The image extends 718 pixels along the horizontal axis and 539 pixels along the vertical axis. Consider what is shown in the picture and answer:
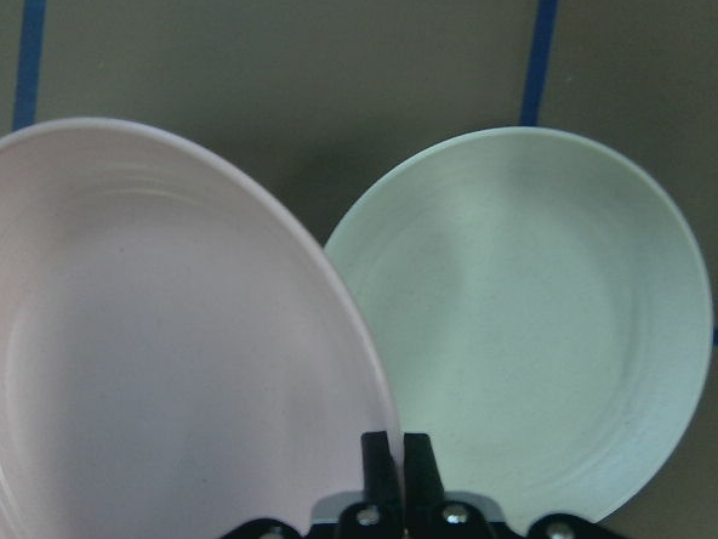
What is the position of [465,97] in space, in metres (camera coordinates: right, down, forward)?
(0.053, -0.086, 0.281)

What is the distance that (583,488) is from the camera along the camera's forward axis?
0.288 m

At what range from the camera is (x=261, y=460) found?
0.578 ft

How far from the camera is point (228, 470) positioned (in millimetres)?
180

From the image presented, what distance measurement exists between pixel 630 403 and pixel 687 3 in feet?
0.679

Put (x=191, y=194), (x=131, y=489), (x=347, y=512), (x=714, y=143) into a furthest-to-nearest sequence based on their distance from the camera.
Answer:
1. (x=714, y=143)
2. (x=131, y=489)
3. (x=191, y=194)
4. (x=347, y=512)

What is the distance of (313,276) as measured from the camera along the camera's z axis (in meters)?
0.152

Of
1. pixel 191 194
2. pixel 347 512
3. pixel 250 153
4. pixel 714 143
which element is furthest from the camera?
pixel 714 143

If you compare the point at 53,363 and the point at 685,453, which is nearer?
the point at 53,363

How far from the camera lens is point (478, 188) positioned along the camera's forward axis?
272mm

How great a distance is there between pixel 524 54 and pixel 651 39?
0.221 ft

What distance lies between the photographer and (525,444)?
0.292 meters

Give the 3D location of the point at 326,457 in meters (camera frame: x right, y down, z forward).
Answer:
(-0.010, 0.055, 0.167)

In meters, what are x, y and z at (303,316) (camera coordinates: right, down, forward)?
(-0.016, 0.013, 0.162)

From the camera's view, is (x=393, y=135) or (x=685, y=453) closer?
(x=393, y=135)

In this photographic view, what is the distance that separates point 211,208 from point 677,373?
9.59 inches

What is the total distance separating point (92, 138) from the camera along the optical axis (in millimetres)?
160

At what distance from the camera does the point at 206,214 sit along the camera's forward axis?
168 mm

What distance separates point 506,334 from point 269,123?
15.8cm

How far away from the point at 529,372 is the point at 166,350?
18.6 centimetres

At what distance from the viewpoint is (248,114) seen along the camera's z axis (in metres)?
0.271

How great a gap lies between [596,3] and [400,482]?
259 mm
